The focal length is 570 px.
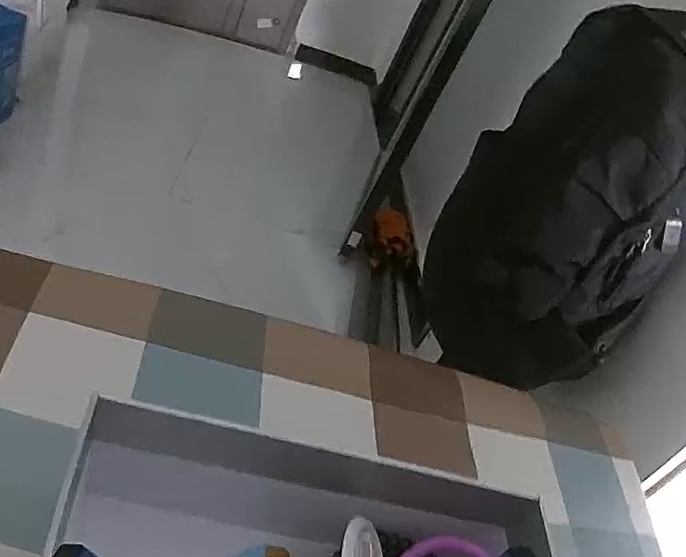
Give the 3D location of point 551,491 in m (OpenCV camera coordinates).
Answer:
(0.126, 0.120, 0.306)

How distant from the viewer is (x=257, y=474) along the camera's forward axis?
19.4cm

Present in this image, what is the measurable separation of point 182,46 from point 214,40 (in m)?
0.23

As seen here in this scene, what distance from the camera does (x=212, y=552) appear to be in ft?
0.65

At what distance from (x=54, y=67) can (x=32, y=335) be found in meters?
1.58

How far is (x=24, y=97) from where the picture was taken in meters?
1.26

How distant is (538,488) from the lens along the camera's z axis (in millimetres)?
304

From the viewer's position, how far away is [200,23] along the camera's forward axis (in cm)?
219.3

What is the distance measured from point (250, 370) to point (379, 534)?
0.11 m

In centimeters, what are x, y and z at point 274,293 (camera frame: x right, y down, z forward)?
(-12.2, 2.7, 102.8)

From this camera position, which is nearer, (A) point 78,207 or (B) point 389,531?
(B) point 389,531

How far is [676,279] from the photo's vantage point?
0.49m

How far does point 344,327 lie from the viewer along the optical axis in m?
1.03

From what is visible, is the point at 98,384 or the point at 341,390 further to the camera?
the point at 341,390

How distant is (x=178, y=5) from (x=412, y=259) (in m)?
1.69

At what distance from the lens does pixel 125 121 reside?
1348 mm

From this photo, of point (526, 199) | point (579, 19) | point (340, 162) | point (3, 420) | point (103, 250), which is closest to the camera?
point (3, 420)

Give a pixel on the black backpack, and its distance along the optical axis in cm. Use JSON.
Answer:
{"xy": [584, 185], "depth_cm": 45.8}
